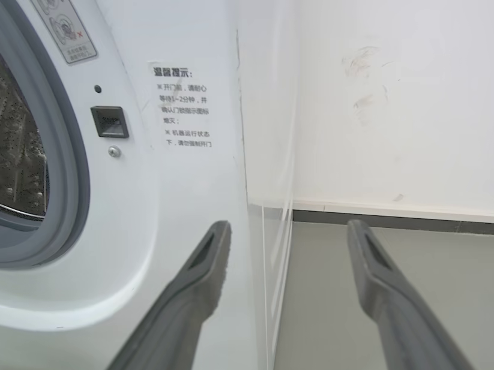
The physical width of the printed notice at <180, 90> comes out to 35 mm.
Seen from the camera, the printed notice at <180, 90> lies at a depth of 173 mm.
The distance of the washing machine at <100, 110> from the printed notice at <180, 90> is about 75 mm.
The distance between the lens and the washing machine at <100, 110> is 205 mm.
